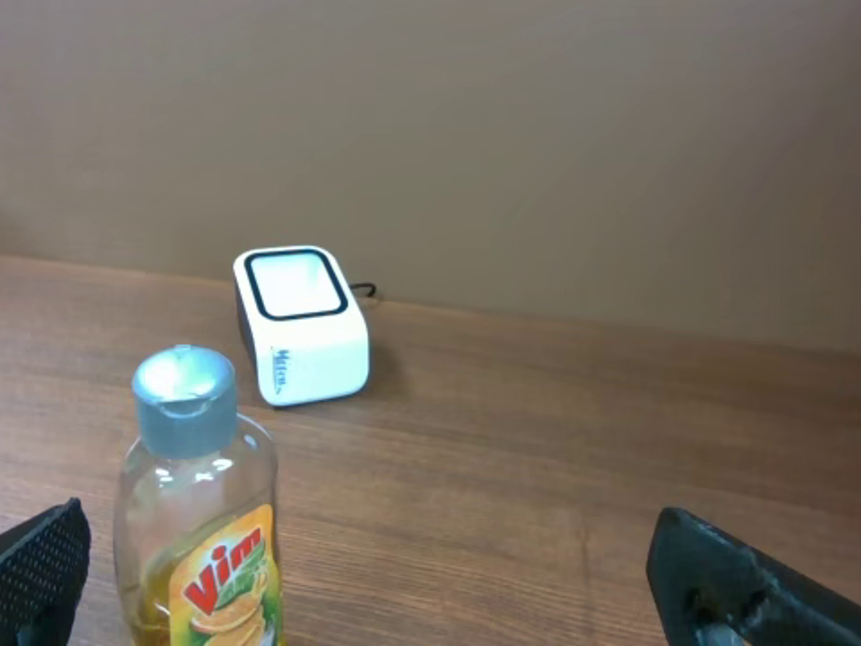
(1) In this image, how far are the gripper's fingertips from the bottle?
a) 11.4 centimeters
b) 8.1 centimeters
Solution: a
